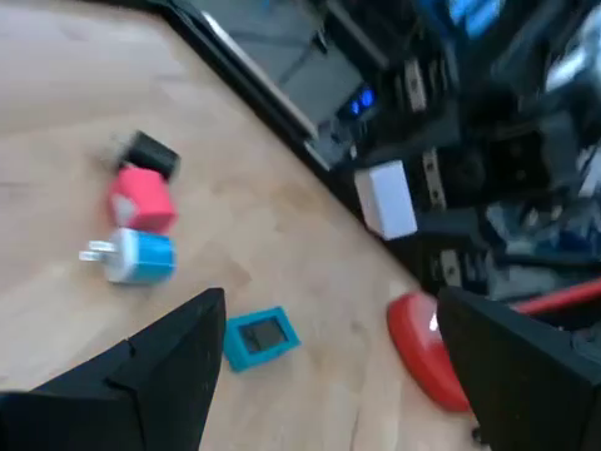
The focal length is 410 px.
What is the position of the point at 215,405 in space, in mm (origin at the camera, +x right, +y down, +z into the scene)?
(-52, 111, 248)

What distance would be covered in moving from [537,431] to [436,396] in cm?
39.5

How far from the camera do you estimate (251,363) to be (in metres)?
0.27

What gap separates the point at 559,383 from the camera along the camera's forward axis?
0.213ft

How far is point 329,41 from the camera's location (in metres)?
1.06

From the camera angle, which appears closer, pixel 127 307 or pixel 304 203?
pixel 127 307

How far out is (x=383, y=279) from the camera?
533 millimetres

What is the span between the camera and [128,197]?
0.27m

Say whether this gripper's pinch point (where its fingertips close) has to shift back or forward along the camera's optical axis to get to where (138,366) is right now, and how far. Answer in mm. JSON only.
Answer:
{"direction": "back", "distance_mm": 45}

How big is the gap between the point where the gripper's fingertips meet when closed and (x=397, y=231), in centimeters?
9.9

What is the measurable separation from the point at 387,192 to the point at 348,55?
92.0cm

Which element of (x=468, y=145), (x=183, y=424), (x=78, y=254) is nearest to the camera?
(x=183, y=424)

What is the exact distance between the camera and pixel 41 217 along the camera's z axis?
0.24 meters

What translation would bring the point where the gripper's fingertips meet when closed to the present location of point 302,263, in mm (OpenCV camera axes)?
(-6, 19, 310)

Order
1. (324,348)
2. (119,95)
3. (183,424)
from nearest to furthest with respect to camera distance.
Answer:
(183,424) < (324,348) < (119,95)

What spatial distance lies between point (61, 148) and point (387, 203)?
0.788 ft

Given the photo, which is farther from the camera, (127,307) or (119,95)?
(119,95)

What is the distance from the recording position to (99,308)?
0.767 feet

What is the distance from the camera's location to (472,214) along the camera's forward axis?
0.902 feet

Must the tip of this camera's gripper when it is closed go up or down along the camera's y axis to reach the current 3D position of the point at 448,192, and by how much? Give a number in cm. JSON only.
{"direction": "up", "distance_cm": 4.4}

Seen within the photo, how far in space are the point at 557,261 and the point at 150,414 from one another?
608 mm

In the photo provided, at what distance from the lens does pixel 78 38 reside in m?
0.40

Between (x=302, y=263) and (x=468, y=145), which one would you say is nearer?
(x=468, y=145)

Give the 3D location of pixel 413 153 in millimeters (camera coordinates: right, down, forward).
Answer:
(73, -46, 264)

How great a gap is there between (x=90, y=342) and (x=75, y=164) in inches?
5.48

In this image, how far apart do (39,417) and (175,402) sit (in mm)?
36

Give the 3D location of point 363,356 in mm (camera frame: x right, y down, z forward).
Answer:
(61, 126, 391)
